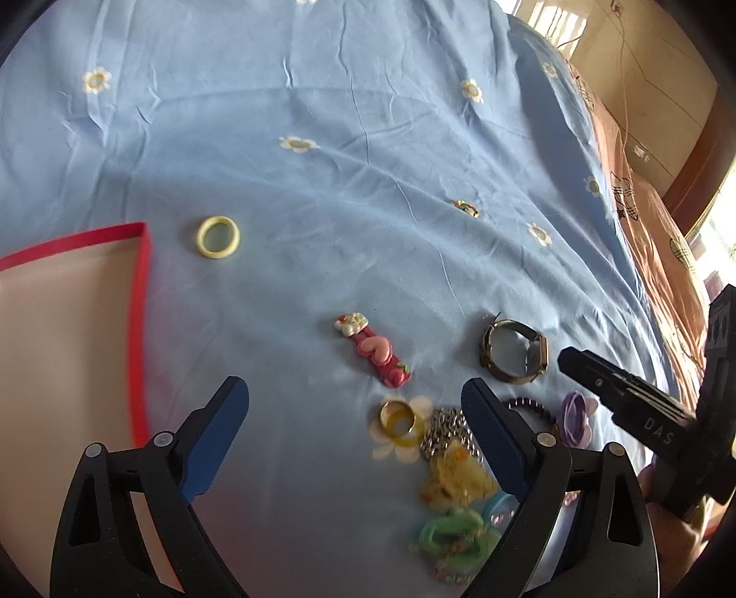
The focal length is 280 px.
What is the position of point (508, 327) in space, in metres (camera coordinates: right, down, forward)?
(0.130, 0.021, 0.215)

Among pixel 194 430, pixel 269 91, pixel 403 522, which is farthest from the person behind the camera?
pixel 269 91

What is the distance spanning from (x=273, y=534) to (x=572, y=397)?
0.23 metres

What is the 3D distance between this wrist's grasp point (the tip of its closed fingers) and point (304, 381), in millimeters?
44

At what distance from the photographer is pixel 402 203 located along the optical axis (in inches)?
10.27

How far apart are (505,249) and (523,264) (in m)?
0.03

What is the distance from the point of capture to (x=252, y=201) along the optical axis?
0.22m

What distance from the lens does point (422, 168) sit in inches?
12.74

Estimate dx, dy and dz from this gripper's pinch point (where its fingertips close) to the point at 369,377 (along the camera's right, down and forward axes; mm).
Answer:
(9, 11, 42)

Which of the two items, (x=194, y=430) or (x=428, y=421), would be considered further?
(x=428, y=421)

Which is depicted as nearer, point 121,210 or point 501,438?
point 501,438

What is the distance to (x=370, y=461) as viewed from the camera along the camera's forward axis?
141 millimetres

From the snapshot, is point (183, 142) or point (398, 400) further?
point (183, 142)

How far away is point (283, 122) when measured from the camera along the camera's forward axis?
0.992ft

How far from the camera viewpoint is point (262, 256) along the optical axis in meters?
0.20

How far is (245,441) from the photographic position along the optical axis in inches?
5.20

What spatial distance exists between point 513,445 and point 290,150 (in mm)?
323

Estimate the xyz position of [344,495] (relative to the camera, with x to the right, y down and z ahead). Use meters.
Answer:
(-0.006, 0.102, 0.125)

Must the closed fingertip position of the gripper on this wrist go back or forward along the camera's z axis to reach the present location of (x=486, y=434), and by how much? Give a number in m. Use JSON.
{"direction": "back", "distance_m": 0.046}

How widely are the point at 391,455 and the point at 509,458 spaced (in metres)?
0.09

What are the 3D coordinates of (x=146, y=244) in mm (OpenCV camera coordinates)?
(-152, -43, 164)

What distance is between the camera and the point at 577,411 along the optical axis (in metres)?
0.17

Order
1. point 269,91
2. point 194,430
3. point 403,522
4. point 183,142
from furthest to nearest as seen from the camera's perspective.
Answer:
point 269,91
point 183,142
point 403,522
point 194,430

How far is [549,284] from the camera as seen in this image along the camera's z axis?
25.3 cm

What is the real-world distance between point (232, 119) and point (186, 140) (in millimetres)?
65

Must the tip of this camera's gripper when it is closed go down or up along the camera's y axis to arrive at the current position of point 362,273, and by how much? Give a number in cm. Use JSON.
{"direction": "up", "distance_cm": 5.7}

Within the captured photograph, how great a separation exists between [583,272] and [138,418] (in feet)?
1.59
